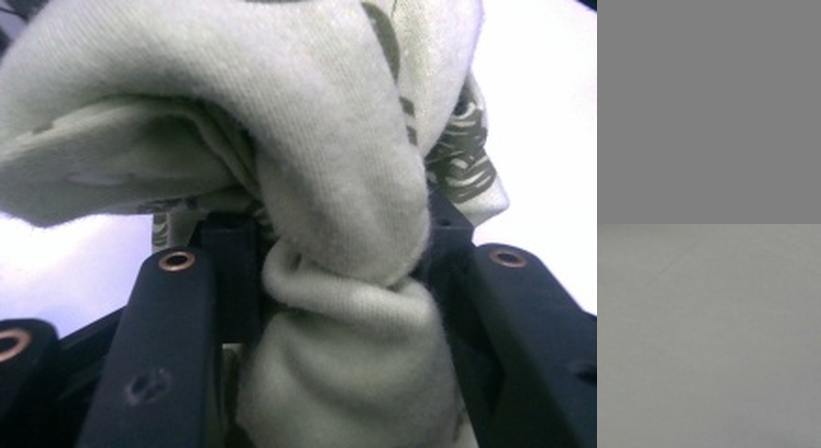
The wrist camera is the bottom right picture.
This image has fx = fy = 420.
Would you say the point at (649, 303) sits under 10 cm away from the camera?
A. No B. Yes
A. No
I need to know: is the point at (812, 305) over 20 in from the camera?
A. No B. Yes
A. No
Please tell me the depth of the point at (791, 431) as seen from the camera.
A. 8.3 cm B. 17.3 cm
B. 17.3 cm
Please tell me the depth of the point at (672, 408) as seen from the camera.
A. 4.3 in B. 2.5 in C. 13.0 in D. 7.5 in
D. 7.5 in
